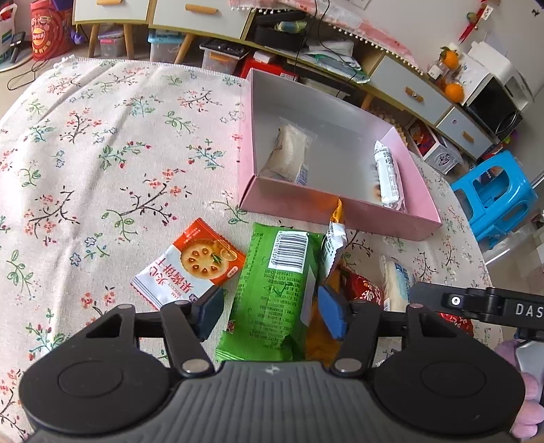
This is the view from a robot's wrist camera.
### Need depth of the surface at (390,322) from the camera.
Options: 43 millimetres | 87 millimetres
87 millimetres

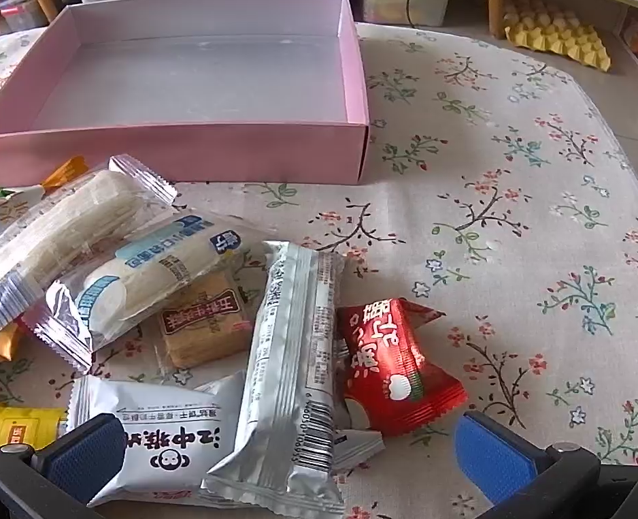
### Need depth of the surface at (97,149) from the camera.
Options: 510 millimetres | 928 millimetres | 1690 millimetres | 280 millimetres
280 millimetres

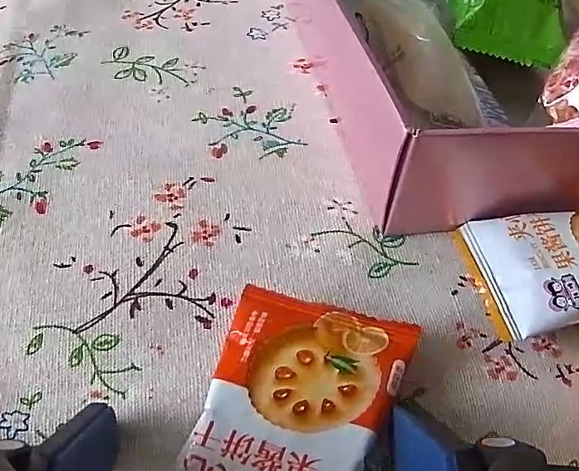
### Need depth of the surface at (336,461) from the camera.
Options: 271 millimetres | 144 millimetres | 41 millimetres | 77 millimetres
144 millimetres

